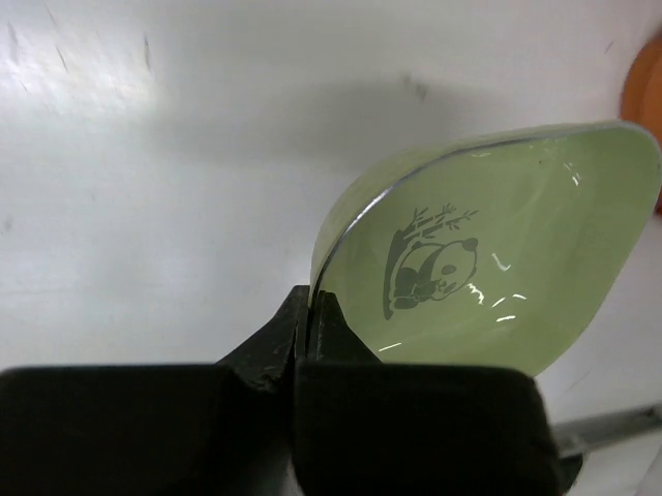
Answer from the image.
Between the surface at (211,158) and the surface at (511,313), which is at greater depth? surface at (211,158)
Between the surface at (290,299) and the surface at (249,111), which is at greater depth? surface at (249,111)
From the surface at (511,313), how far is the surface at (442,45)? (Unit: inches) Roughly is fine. 8
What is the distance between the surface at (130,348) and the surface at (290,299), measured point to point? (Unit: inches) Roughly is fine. 9
